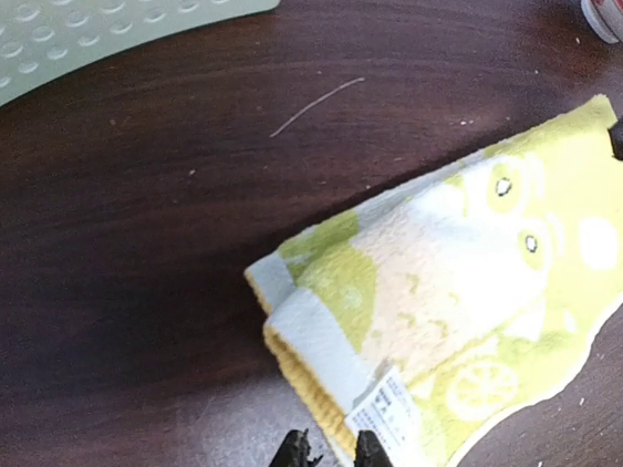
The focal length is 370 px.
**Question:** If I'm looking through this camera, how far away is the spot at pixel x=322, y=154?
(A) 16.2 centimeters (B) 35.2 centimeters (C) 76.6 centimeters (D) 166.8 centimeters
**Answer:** A

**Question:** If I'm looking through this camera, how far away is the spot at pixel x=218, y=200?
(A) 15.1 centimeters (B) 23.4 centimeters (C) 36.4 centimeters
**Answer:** A

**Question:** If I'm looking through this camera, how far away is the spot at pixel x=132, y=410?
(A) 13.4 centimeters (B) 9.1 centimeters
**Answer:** A

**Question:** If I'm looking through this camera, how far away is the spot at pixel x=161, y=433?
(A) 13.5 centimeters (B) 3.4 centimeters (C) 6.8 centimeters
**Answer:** A

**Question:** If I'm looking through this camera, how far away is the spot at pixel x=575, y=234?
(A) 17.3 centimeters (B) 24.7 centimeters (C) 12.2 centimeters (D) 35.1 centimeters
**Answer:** A

